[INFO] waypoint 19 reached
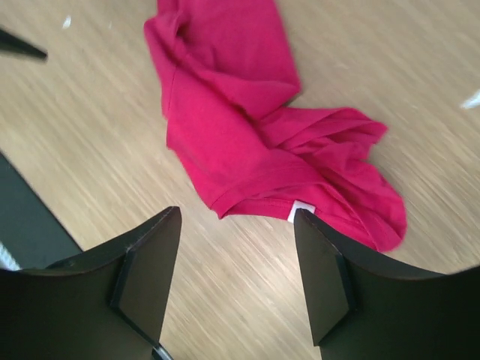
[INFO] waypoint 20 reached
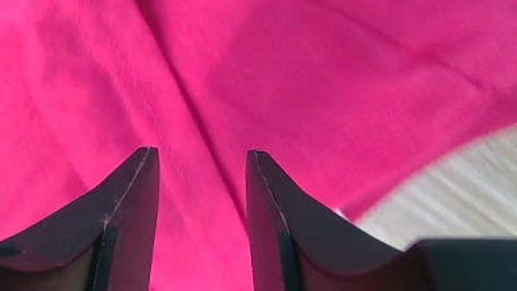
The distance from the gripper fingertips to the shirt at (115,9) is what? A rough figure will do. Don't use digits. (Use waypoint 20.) Seventy-seven millimetres
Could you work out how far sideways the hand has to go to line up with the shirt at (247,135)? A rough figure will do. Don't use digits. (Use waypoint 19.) Nine millimetres right
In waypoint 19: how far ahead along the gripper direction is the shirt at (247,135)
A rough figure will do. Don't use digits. One hundred sixty-four millimetres
